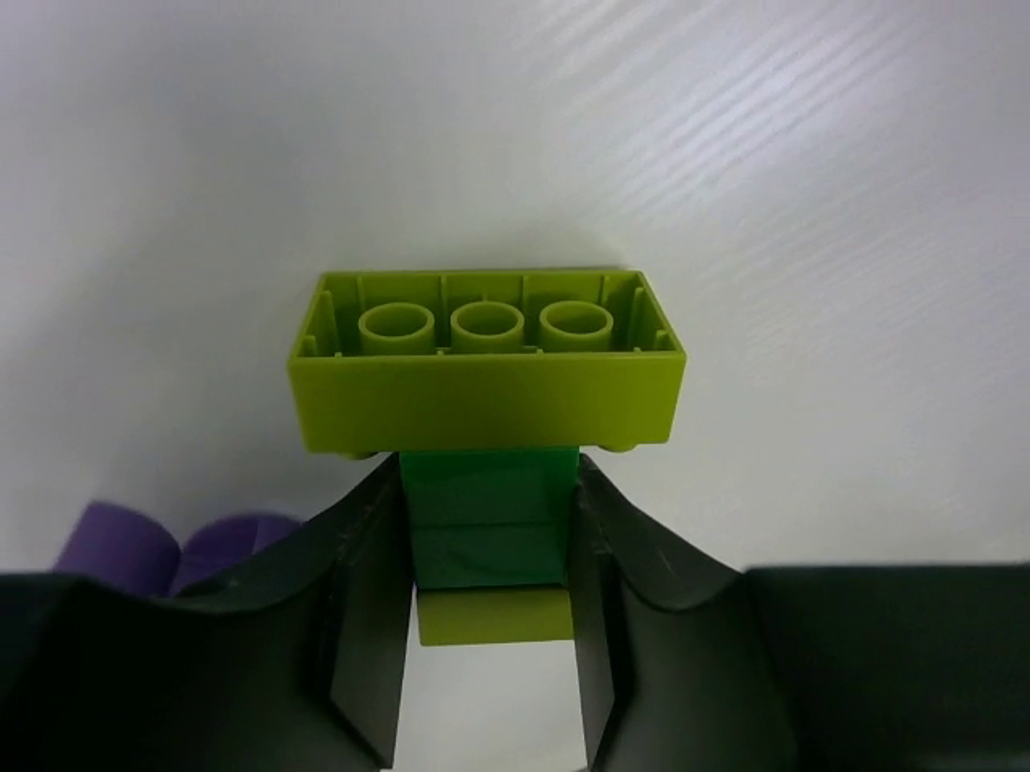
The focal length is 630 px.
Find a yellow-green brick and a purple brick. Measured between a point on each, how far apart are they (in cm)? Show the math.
Yellow-green brick: pixel (488, 378), depth ≈ 10.0 cm
Purple brick: pixel (129, 547), depth ≈ 13.5 cm
Gap in the image plane ≈ 8.7 cm
Depth gap = 13.5 − 10.0 = 3.5 cm
Total distance = √(gap in the image plane² + depth gap²) = √(8.7² + 3.5²) = 9.4 cm
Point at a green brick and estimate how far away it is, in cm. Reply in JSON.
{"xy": [488, 515], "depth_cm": 12.2}
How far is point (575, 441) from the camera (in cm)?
11.0
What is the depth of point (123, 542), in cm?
13.5
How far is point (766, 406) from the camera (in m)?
0.16
